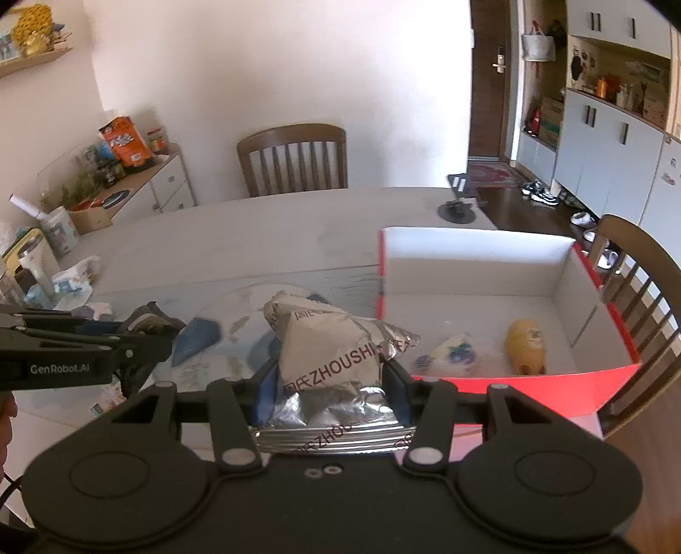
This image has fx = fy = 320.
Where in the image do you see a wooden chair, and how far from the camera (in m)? [293, 160], 1.268 m
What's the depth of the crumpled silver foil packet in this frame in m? 0.127 m.
